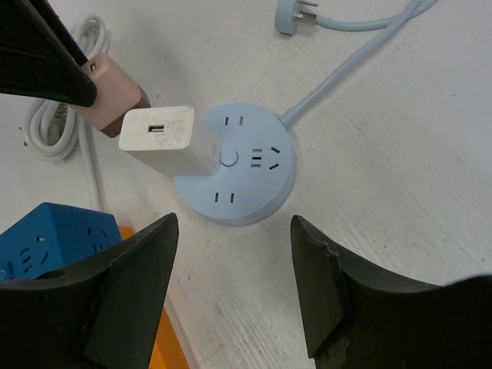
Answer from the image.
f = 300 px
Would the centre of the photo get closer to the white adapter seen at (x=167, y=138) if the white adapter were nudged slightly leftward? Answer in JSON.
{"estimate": "no"}

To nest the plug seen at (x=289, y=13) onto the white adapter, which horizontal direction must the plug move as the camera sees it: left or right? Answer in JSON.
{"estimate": "left"}

